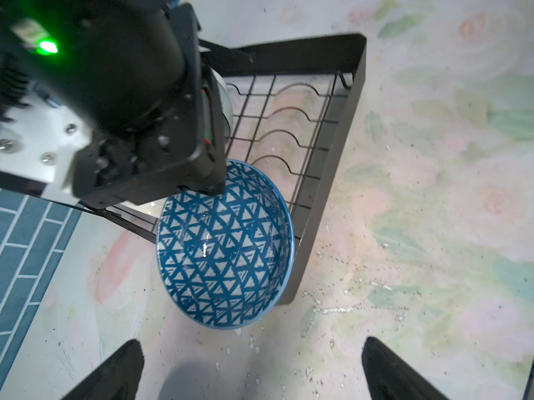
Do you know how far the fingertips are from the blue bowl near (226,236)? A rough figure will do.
0.11 m
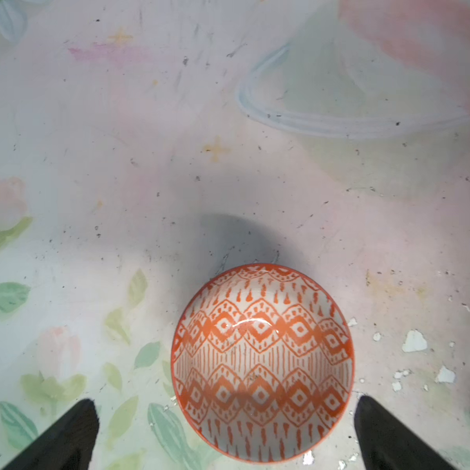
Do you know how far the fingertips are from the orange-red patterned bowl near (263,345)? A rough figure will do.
0.11 m
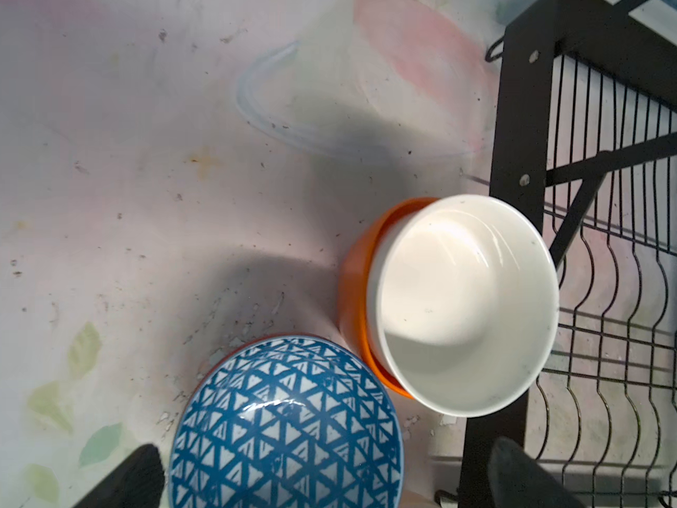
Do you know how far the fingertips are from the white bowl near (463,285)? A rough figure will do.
0.16 m
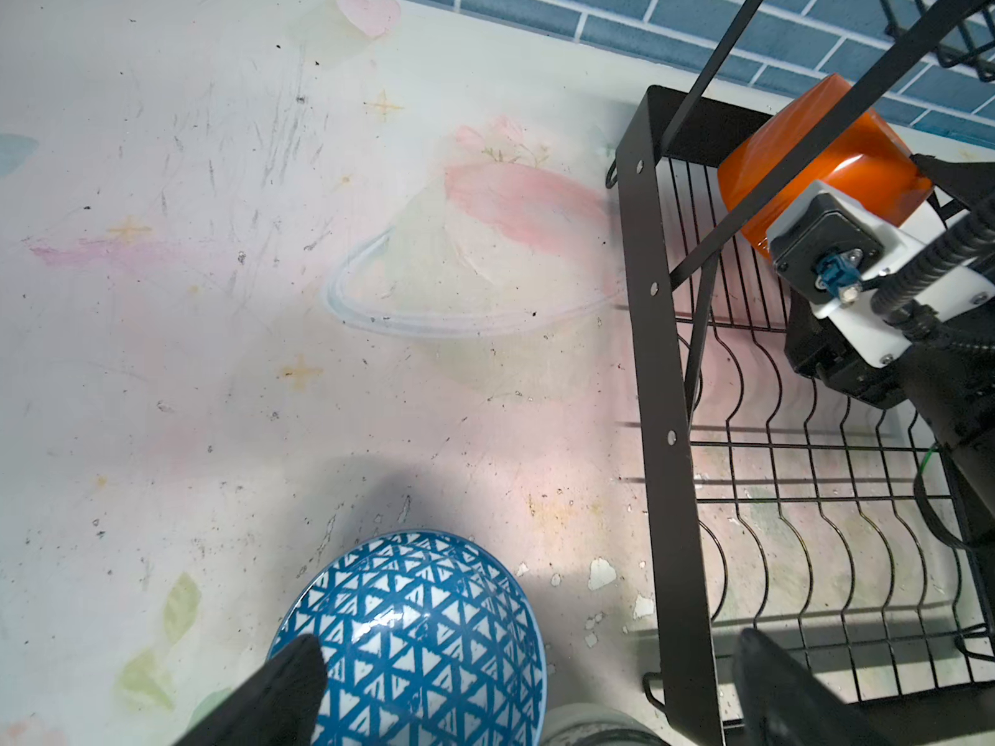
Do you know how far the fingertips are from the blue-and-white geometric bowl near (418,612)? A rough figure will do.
0.15 m
